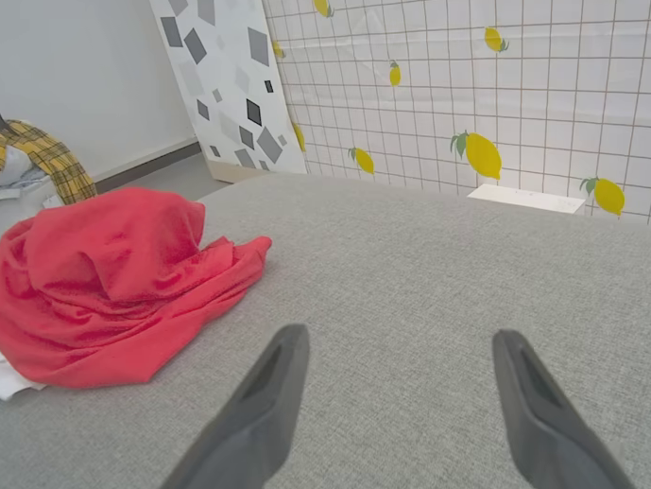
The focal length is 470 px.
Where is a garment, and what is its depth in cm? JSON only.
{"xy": [99, 290], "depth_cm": 29.7}
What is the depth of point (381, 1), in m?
0.92
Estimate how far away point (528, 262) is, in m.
0.32
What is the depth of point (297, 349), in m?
0.10
